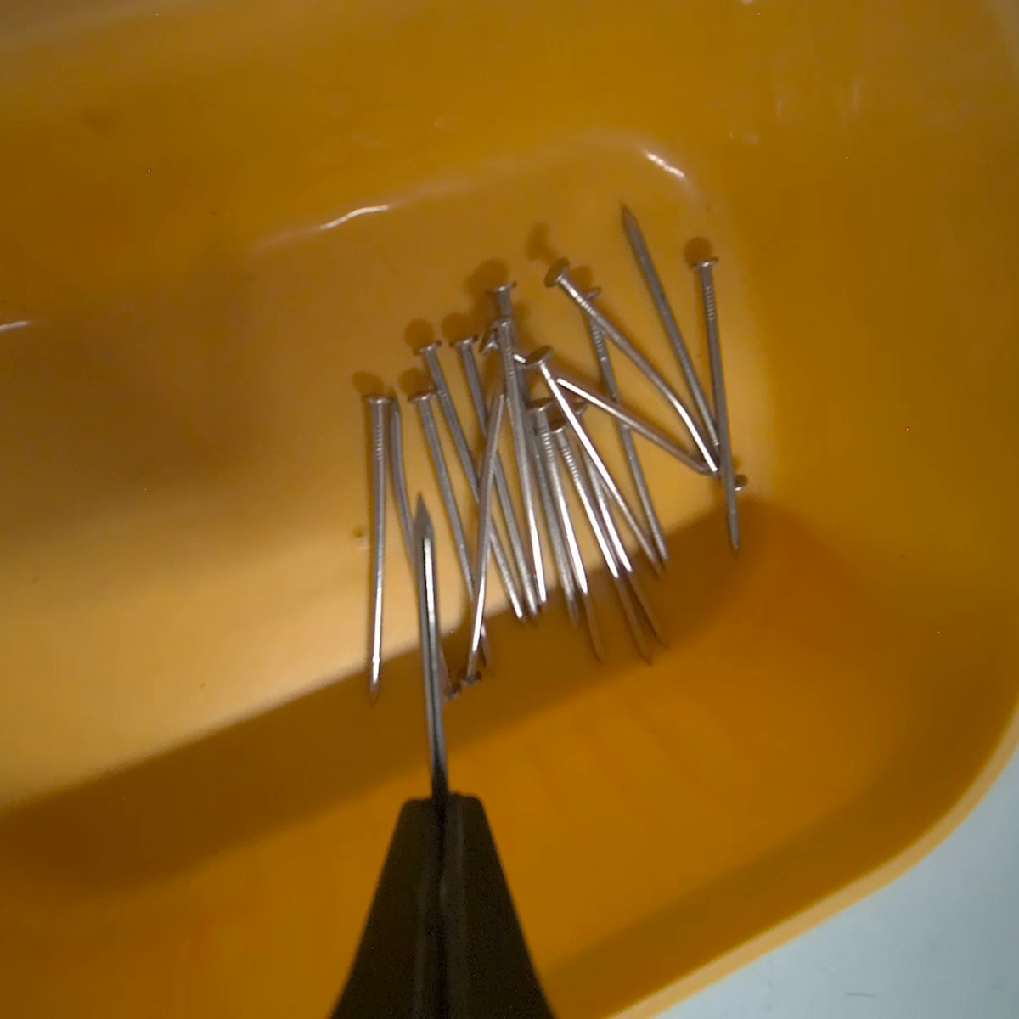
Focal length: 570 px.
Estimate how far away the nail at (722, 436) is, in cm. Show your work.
Actual size: about 7.1 cm
Edges: (705, 259), (733, 548)
Size in the image = sqrt((733 - 705)^2 + (548 - 259)^2) = 290 px
Distance = focal length * actual size / size in the image = 570 * 7.1 / 290 = 14.0 cm
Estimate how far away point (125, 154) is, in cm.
10.0
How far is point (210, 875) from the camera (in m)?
0.15
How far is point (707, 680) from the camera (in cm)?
15.2
